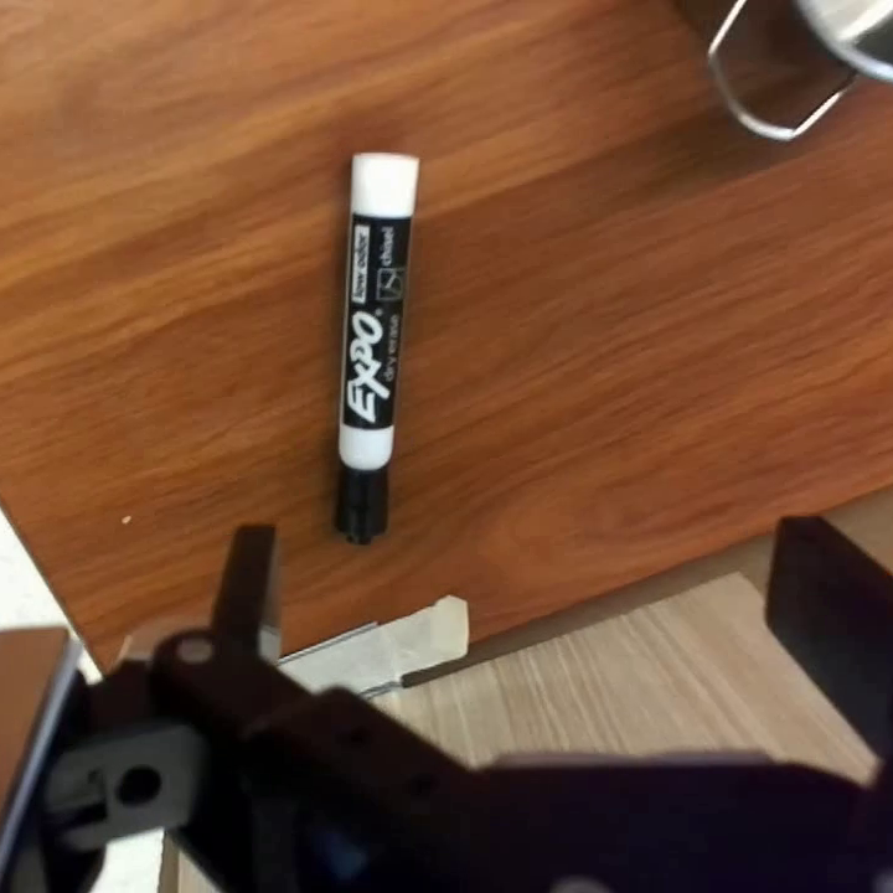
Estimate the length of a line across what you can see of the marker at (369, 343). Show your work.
Real size ~ 11.9 cm
Edges: (352, 542), (386, 154)
Apparent size = sqrt((386 - 352)**2 + (542 - 154)**2) = 389 px
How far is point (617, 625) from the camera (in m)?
0.315
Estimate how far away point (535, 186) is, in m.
0.264
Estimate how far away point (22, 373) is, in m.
0.270
